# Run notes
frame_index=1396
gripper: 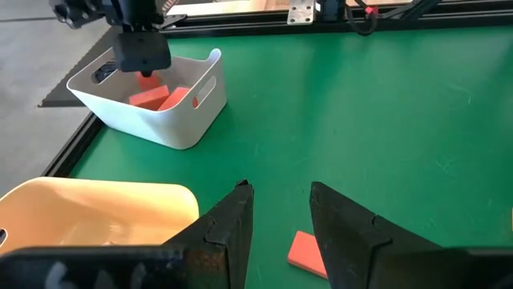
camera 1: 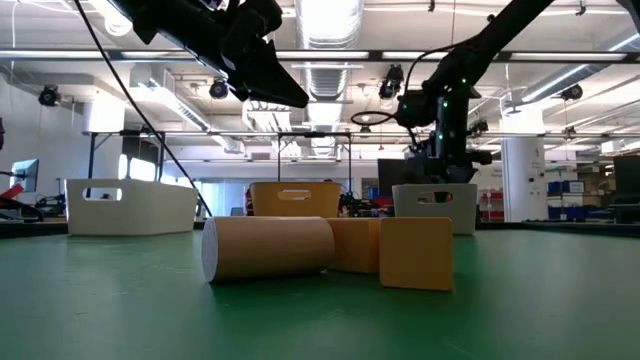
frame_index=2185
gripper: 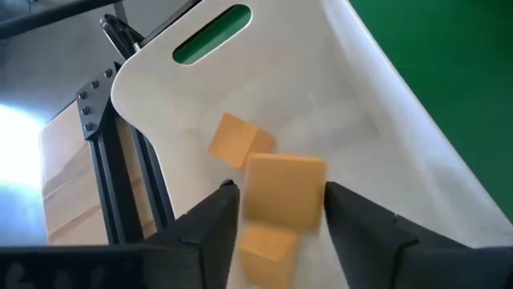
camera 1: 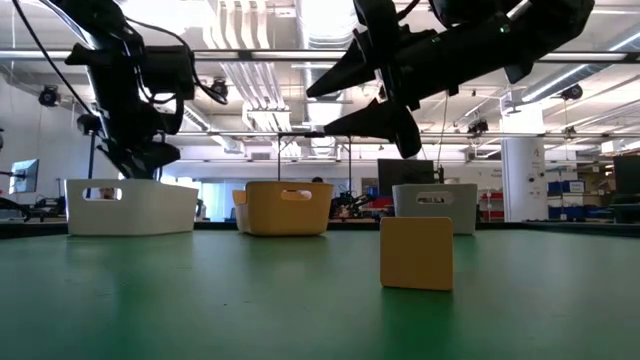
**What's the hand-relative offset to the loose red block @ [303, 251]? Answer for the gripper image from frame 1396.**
Right 32 mm, down 123 mm and forward 102 mm.

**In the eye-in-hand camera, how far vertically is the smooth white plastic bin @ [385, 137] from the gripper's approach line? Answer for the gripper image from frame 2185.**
Up 4 mm.

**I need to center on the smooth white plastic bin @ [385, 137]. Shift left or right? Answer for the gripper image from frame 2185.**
Right.

